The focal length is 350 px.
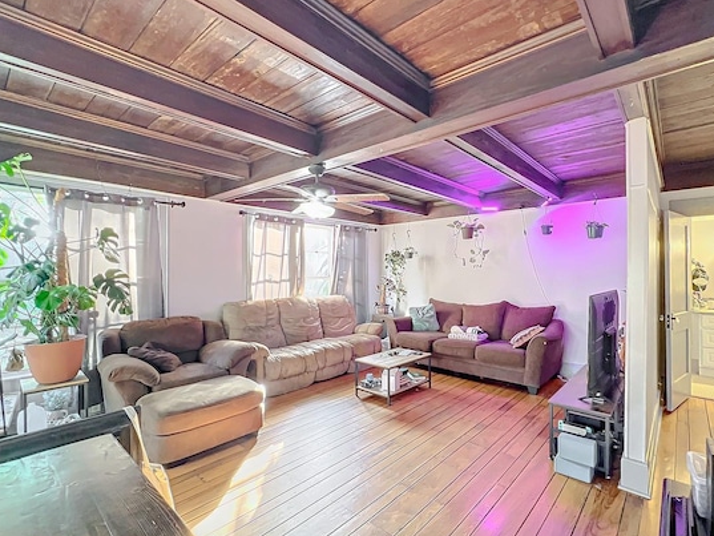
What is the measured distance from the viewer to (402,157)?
3406 millimetres

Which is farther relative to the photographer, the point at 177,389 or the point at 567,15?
the point at 177,389

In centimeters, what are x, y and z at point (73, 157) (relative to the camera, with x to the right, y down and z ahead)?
(-249, -97, 334)

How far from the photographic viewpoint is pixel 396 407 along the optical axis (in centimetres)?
355

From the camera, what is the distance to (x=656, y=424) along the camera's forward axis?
8.75ft

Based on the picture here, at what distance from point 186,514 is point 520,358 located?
134 inches

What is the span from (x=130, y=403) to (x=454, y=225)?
14.9 feet

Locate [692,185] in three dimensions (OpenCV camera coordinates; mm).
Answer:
(3536, -867, 3457)

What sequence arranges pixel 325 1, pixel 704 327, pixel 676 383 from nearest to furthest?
pixel 325 1 < pixel 676 383 < pixel 704 327

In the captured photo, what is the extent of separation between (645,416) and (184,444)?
3.13m

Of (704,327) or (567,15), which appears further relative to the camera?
(704,327)

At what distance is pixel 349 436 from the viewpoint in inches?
117

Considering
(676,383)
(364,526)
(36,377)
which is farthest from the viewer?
(676,383)

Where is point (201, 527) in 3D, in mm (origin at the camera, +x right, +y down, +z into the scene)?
(-852, 1438, 1985)

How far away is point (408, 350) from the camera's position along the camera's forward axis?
432 centimetres

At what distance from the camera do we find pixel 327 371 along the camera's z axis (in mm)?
4501

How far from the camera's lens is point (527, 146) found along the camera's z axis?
3008mm

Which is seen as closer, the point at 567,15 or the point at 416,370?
the point at 567,15

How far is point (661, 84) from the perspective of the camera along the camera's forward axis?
193 cm

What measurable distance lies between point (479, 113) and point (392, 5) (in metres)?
0.71

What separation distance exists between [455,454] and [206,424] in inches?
74.8

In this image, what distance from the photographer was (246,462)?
2653mm

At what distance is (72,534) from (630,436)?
9.07 ft
